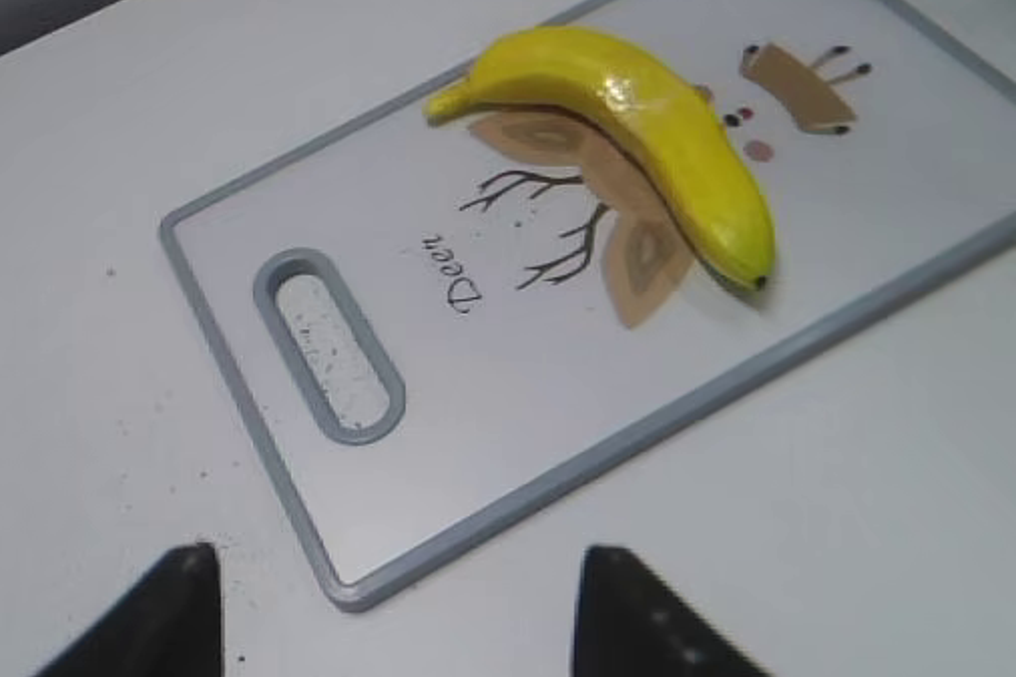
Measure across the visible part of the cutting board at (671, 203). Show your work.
Physical size ≈ 35.8 cm
Opposite edges: (247, 422), (967, 52)
Size in pixels = √((967 − 247)² + (422 − 52)²) = 810 px
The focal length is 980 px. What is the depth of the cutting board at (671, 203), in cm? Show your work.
Distance from the camera = focal length × physical size ÷ size in pixels = 980 × 35.8 ÷ 810 = 43.3 cm
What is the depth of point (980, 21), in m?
0.455
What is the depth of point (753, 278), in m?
0.386
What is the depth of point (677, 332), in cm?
40.1
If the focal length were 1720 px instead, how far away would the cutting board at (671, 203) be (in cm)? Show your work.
Distance from the camera = focal length × physical size ÷ size in pixels = 1720 × 35.8 ÷ 810 = 76.0 cm
